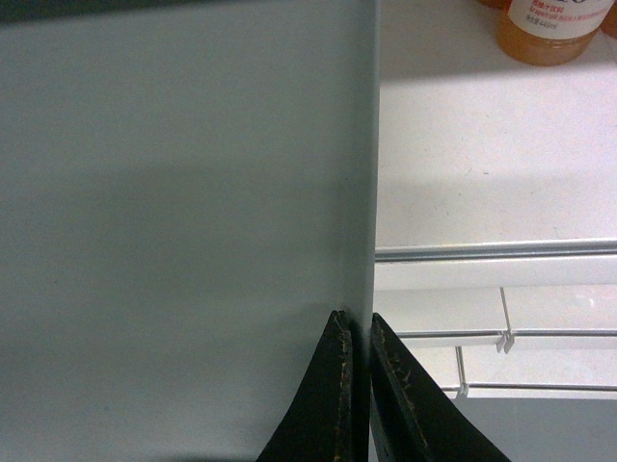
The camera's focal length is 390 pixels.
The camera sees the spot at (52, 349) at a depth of 11.7 centimetres.
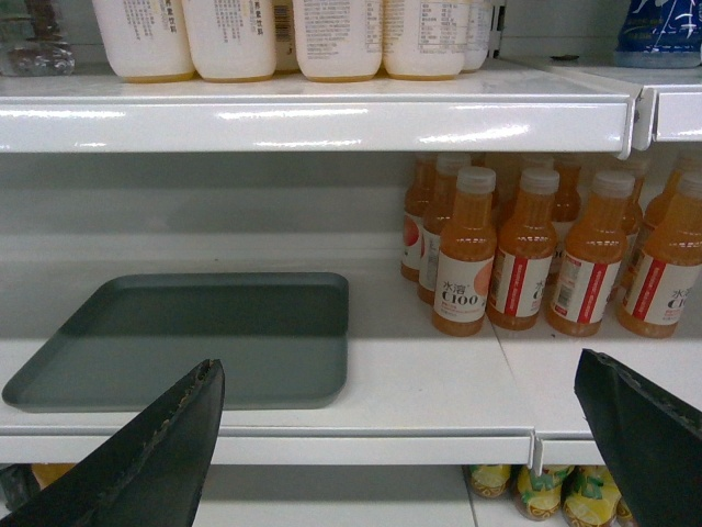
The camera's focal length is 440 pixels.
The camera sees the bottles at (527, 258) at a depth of 49.2 centimetres.
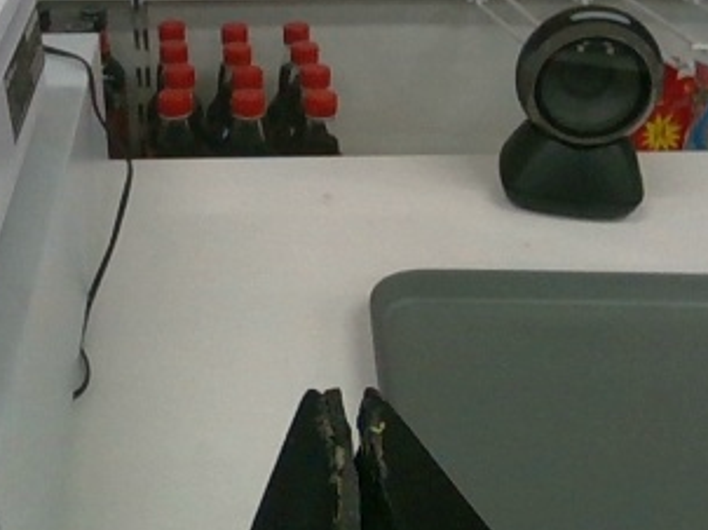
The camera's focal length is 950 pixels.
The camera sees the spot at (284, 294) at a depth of 56.2 centimetres.
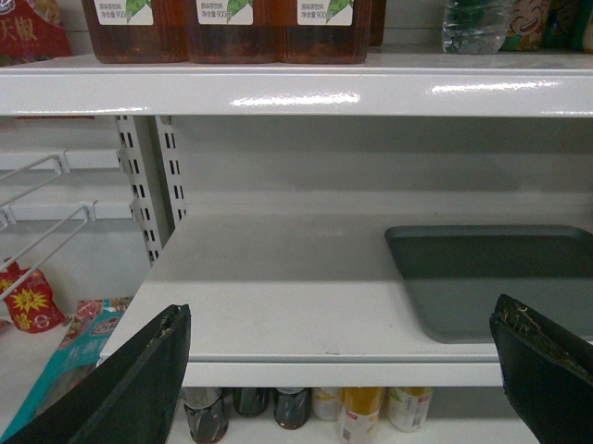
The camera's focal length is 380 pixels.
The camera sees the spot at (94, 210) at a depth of 66.8 centimetres.
